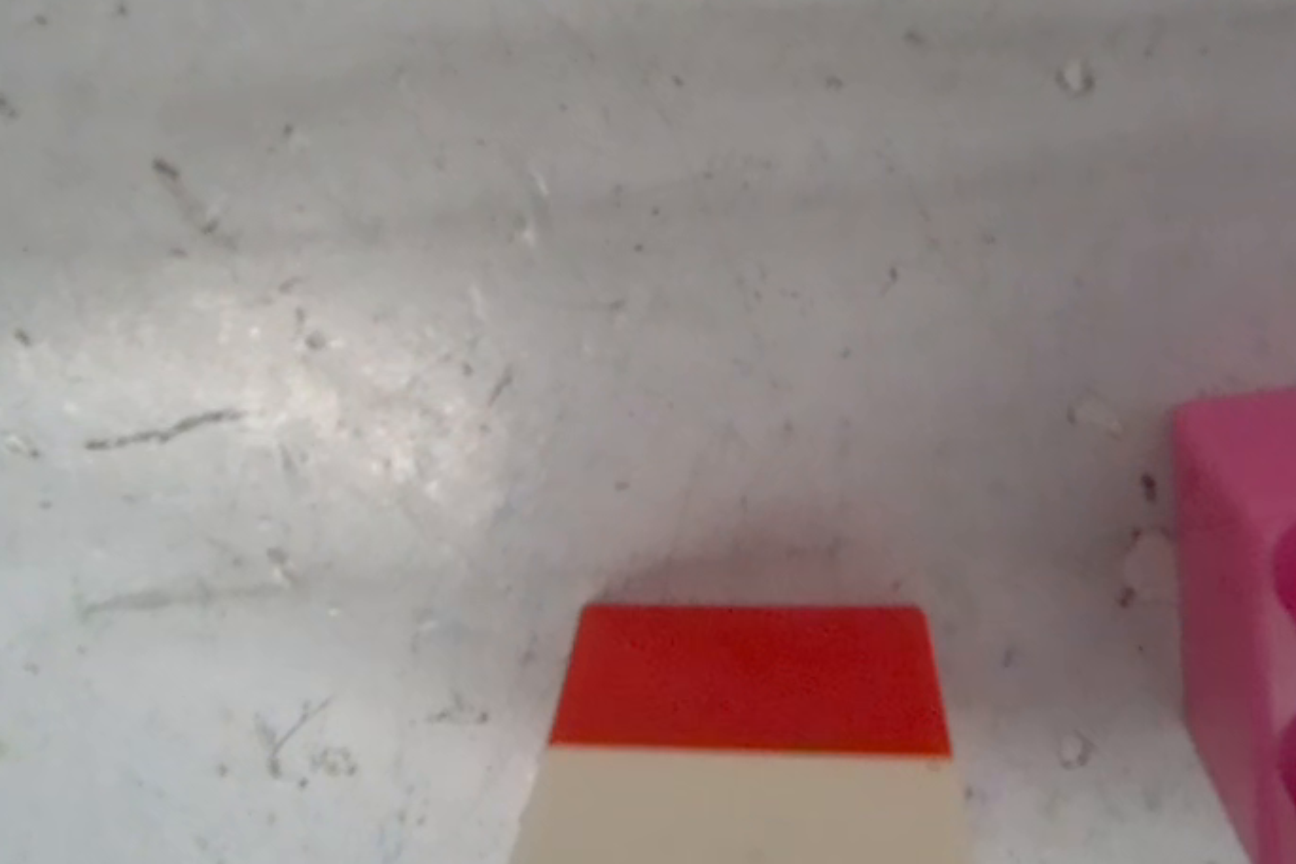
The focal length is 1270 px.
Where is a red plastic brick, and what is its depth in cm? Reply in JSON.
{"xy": [750, 677], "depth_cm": 10.2}
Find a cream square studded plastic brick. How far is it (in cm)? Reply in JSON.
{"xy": [750, 855], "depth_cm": 8.5}
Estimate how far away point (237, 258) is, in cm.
10.4
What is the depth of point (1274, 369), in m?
0.105
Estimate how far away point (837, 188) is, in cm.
10.1
